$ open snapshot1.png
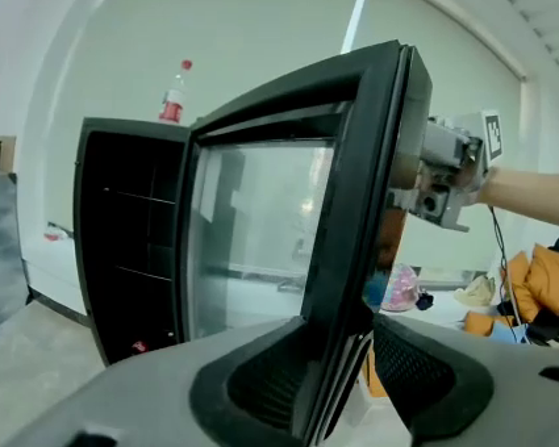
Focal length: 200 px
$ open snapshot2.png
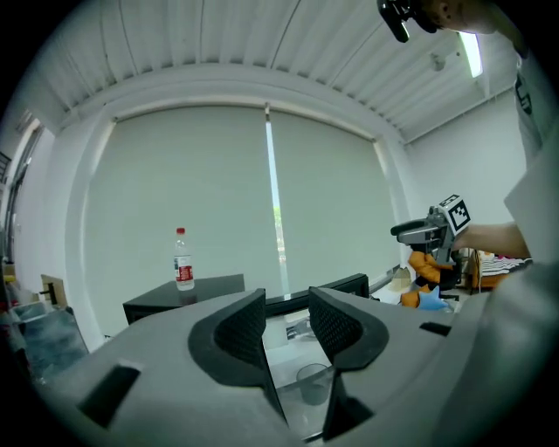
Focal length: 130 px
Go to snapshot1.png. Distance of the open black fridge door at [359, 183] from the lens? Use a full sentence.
The camera sees the open black fridge door at [359, 183] at a depth of 8.6 cm.

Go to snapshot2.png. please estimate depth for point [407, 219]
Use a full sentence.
The estimated depth of point [407, 219] from the camera is 146.3 cm.

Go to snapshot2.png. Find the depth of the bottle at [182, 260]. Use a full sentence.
The bottle at [182, 260] sits 39.9 cm from the camera.

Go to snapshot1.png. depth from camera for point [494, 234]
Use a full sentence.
The distance from the camera to point [494, 234] is 106.5 cm.

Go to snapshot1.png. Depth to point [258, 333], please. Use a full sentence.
Point [258, 333] has a depth from the camera of 9.4 cm.

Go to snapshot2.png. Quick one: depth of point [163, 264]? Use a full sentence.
The estimated depth of point [163, 264] from the camera is 70.9 cm.

